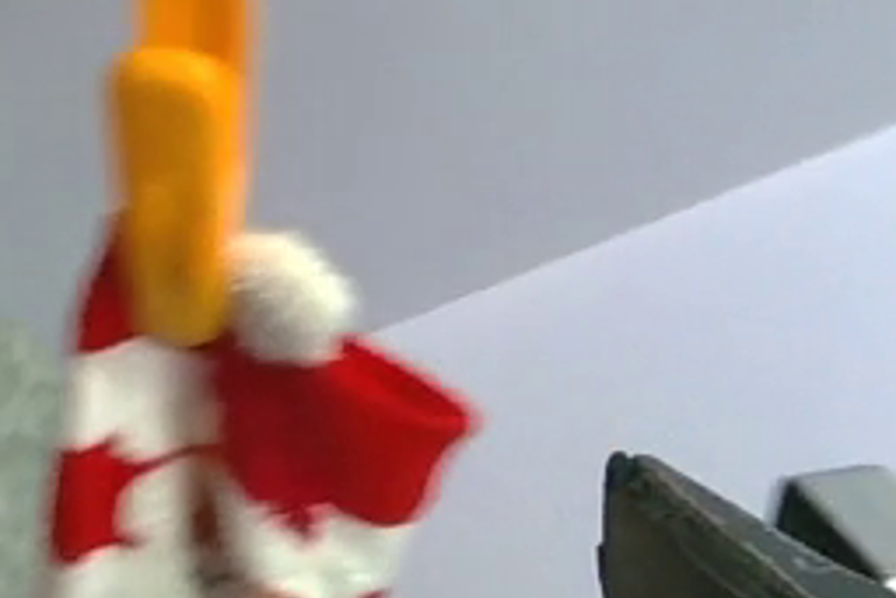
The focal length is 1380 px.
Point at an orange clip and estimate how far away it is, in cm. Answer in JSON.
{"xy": [183, 75], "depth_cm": 16.9}
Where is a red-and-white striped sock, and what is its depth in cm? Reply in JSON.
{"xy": [246, 480], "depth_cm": 20.9}
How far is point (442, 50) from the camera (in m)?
0.805
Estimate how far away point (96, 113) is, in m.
0.797
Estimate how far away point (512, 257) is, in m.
1.020
